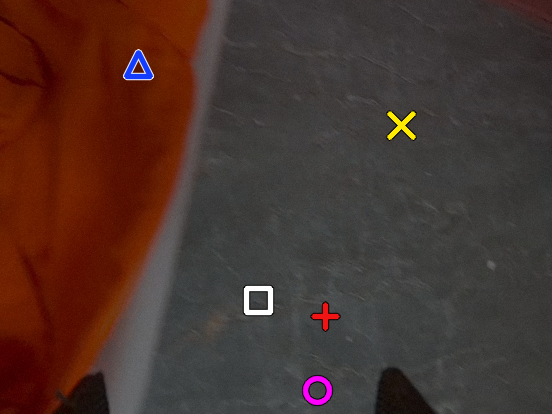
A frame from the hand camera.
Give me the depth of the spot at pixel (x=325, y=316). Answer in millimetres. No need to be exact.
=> 348
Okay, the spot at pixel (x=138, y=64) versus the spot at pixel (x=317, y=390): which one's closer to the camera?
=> spot at pixel (x=138, y=64)
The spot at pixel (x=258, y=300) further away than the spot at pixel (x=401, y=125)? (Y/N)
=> N
